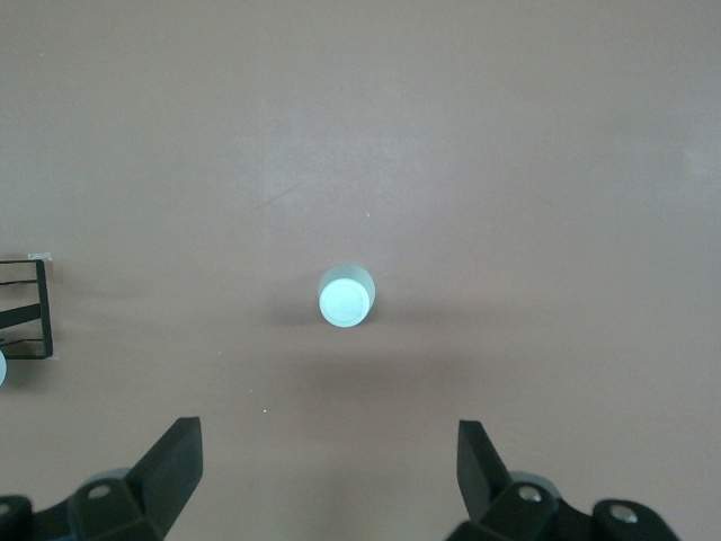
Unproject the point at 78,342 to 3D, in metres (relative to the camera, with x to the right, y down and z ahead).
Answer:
(-0.381, 0.093, 0.578)

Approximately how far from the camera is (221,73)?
541 millimetres

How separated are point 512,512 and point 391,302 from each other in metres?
0.476

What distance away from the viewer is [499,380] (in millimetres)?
586

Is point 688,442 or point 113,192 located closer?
point 113,192

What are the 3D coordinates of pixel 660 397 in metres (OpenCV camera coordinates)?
(0.406, 0.171, 0.589)

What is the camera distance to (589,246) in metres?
0.567

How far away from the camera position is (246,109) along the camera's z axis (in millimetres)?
546

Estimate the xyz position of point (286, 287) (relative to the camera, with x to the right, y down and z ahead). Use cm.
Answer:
(-10.0, 2.1, 57.2)

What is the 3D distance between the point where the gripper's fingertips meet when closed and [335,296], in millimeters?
326

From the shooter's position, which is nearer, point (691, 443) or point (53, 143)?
point (53, 143)

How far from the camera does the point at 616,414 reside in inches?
23.29

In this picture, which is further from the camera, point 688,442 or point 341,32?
point 688,442

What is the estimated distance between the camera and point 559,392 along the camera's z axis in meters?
0.588

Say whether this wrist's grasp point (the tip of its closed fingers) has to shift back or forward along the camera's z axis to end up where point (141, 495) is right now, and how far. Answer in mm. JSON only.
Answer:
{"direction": "back", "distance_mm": 51}

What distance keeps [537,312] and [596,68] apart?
318mm

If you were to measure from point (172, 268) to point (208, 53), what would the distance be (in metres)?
0.275

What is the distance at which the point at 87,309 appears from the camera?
573mm

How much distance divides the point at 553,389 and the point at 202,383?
475 mm

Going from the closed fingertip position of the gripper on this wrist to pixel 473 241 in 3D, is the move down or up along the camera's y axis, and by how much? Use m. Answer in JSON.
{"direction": "up", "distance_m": 0.099}

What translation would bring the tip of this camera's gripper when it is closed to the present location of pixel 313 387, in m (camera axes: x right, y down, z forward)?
(-0.056, 0.095, 0.422)

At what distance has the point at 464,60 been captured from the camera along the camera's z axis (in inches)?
21.30

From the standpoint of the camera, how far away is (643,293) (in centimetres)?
57.4

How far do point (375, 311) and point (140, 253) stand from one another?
31.7 centimetres

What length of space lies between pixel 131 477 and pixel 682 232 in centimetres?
66.6
